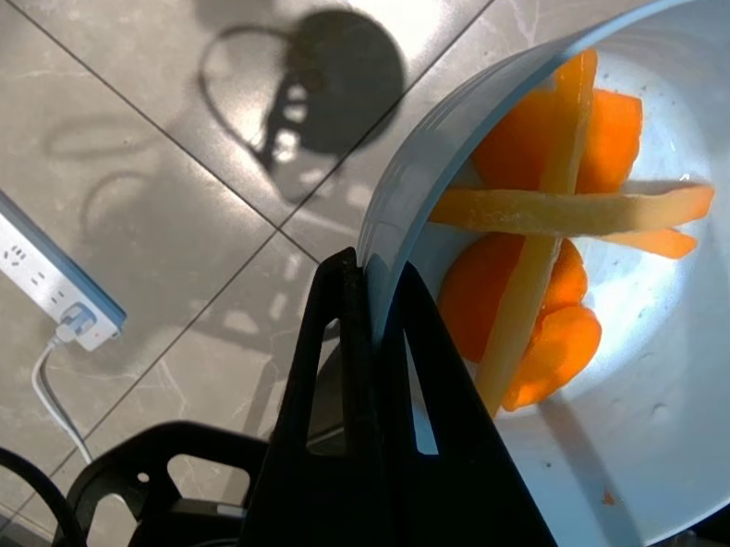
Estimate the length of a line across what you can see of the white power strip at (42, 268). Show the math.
Physical span ≈ 6.3 cm
Edges: (22, 290), (61, 250)
Span in pixels = √((61 - 22)² + (290 - 250)²) = 56 px
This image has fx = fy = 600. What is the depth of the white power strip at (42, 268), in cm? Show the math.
Depth = focal length · physical span / span in pixels = 600 · 6.3 / 56 = 67.5 cm
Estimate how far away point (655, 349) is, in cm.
18.7
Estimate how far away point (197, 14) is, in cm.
58.8
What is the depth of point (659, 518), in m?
0.164
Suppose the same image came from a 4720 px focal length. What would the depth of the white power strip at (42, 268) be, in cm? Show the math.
Depth = focal length · physical span / span in pixels = 4720 · 6.3 / 56 = 531.0 cm
